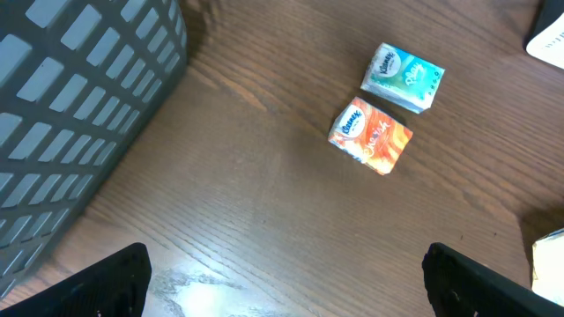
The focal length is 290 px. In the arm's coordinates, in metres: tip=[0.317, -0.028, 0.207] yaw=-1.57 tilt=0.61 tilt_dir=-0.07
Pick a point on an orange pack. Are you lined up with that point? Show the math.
Orange pack: pixel (367, 133)
Spot straight below the gripper: (271, 221)
Error right in the picture: about 0.097 m
Error up in the picture: about 0.093 m
Picture right, in the arm's axes = (cos(yaw), sin(yaw)) = (cos(-1.57), sin(-1.57)) = (0.001, -1.000)
Picture up, in the arm's axes = (-sin(yaw), cos(yaw)) = (1.000, 0.001)
Move = error right * picture right + error up * picture up = 0.097 * (0.001, -1.000) + 0.093 * (1.000, 0.001) = (0.093, -0.097) m
Target = tip + move = (0.317, -0.028) + (0.093, -0.097) = (0.410, -0.125) m
Distance to move = sqrt(0.093^2 + (-0.097)^2) = 0.134 m
Lined up (within 0.02 m)? 0.134 >= 0.02, so no
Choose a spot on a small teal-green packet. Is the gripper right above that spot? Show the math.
Small teal-green packet: pixel (402, 78)
Spot straight below the gripper: (271, 221)
Error right in the picture: about 0.136 m
Error up in the picture: about 0.153 m
Picture right, in the arm's axes = (cos(yaw), sin(yaw)) = (cos(-1.57), sin(-1.57)) = (0.001, -1.000)
Picture up, in the arm's axes = (-sin(yaw), cos(yaw)) = (1.000, 0.001)
Move = error right * picture right + error up * picture up = 0.136 * (0.001, -1.000) + 0.153 * (1.000, 0.001) = (0.153, -0.136) m
Target = tip + move = (0.317, -0.028) + (0.153, -0.136) = (0.470, -0.164) m
Distance to move = sqrt(0.153^2 + (-0.136)^2) = 0.205 m
Lined up (within 0.02 m)? 0.205 >= 0.02, so no
